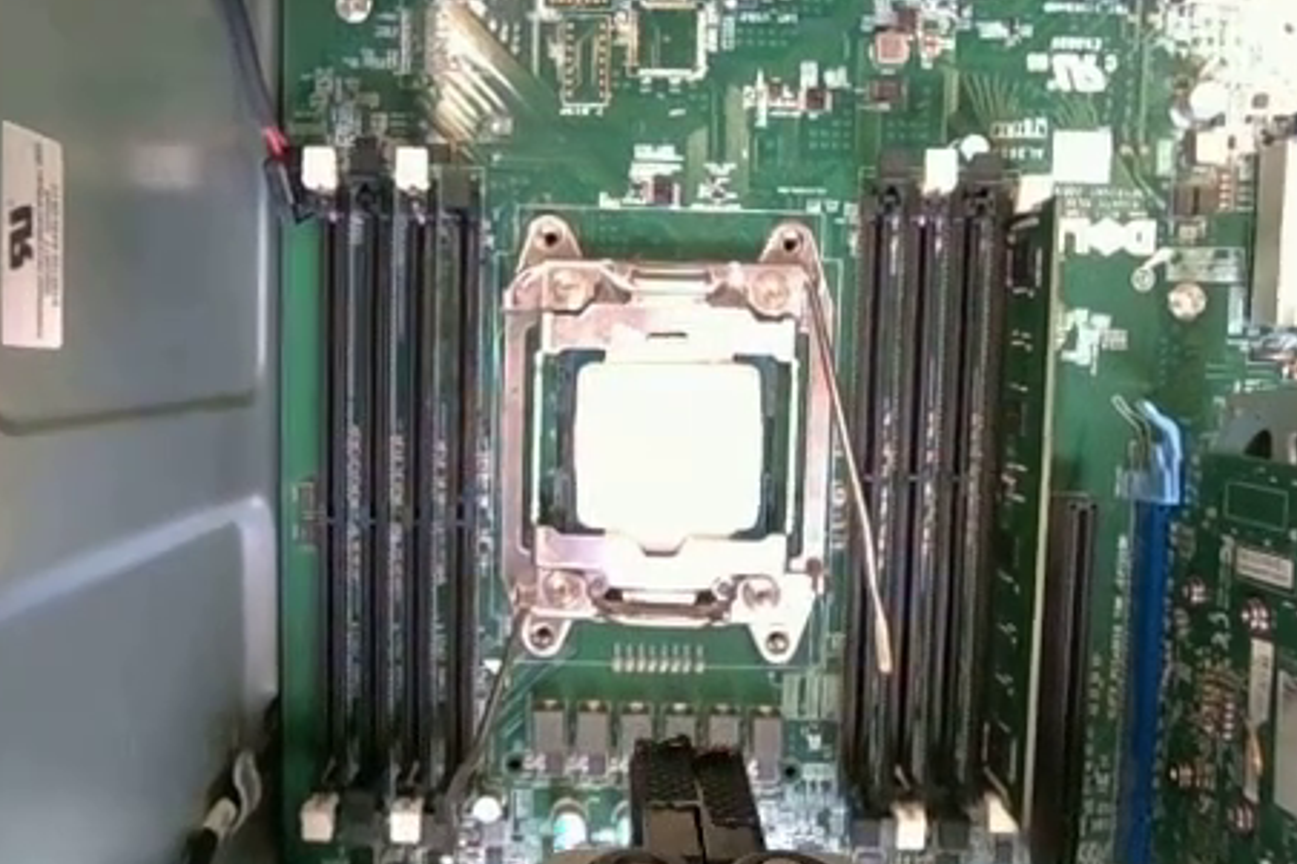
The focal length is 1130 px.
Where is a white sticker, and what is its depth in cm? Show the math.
Location: (30, 156)
Opposite edges: (32, 133), (32, 345)
Size in the image = 345 − 133 = 212 px
Actual size ≈ 3.0 cm
Depth = focal length × actual size ÷ size in the image = 1130 × 3.0 ÷ 212 = 16.0 cm
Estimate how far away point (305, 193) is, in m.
0.251
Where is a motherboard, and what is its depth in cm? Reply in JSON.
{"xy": [948, 391], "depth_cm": 26.0}
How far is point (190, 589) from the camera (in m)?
0.227
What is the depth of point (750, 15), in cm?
25.8
